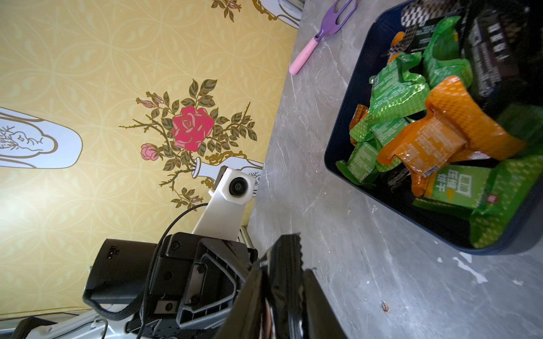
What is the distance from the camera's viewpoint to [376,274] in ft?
0.763

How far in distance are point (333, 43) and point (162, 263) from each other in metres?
0.453

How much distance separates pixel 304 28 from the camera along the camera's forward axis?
0.528 meters

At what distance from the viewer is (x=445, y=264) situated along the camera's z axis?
0.586 ft

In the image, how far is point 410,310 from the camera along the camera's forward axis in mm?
196

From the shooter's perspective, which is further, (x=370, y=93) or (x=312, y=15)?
(x=312, y=15)

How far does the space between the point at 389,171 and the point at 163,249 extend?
25.2cm

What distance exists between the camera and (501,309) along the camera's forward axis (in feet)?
0.477

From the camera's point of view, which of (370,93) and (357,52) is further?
(357,52)

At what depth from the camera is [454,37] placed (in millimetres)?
177

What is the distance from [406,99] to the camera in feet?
0.653

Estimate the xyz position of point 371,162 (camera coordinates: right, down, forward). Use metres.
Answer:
(0.113, -0.009, 0.228)

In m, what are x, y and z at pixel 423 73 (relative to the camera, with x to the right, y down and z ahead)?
(0.157, -0.098, 0.204)

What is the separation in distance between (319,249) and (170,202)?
49.9 cm

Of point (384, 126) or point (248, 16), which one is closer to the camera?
point (384, 126)

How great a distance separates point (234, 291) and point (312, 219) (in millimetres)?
233

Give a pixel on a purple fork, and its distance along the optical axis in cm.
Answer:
(326, 26), 41.6 cm

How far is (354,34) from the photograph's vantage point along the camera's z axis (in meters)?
0.346
